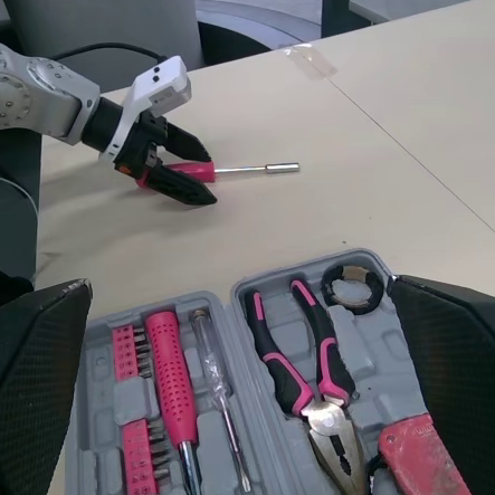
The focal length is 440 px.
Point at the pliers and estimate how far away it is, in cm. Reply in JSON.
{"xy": [333, 438], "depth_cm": 25.0}
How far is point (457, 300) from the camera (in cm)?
7.5
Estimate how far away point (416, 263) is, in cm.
34.9
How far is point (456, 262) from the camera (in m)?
0.34
